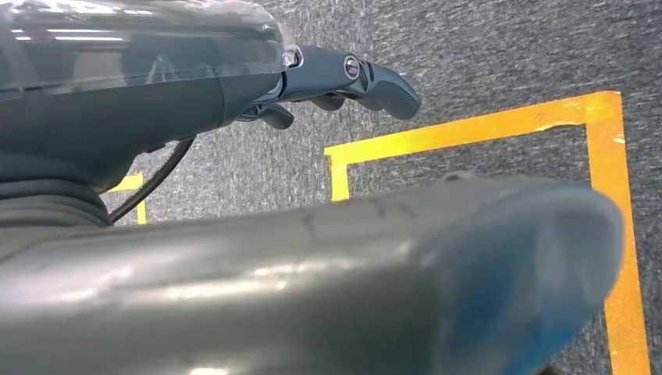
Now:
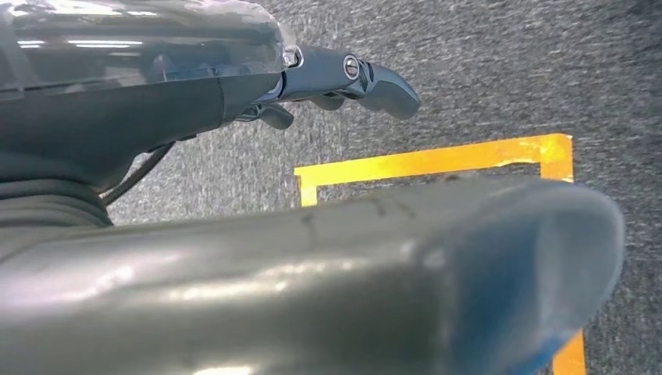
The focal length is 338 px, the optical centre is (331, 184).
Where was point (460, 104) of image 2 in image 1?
[495, 69]
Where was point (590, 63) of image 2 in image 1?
[640, 12]
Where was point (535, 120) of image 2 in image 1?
[579, 79]
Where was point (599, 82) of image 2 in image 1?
[652, 31]
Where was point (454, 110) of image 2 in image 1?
[489, 76]
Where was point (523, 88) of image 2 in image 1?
[564, 47]
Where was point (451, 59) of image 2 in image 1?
[484, 24]
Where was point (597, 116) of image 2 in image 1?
[650, 69]
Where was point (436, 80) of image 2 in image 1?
[469, 48]
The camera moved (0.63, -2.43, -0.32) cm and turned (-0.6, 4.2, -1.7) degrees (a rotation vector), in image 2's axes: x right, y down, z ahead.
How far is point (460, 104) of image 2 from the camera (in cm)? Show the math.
Same point in image 1: (495, 69)
Lens distortion: small
Without the rotation = (495, 69) rotated by (0.6, -4.2, 1.7) degrees = (469, 73)
Disparity in y = 73 − 104 = -31 px
Pixels from centre = 73 − 184 = -111 px
Depth = (focal length × move down − pixels from centre × move ahead) ÷ disparity = (338 × (-2.43) − (-111) × (-0.32)) ÷ (-31) = (-821.34 − 35.52) ÷ (-31) = -856.86 ÷ (-31) = 27.6 cm
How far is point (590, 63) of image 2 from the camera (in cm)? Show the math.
Same point in image 1: (640, 12)
Lens distortion: small
Without the rotation = (640, 12) rotated by (0.6, -4.2, 1.7) degrees = (603, 27)
Disparity in y = 27 − 63 = -36 px
Pixels from centre = 27 − 184 = -157 px
Depth = (focal length × move down − pixels from centre × move ahead) ÷ disparity = (338 × (-2.43) − (-157) × (-0.32)) ÷ (-36) = (-821.34 − 50.24) ÷ (-36) = -871.58 ÷ (-36) = 24.2 cm
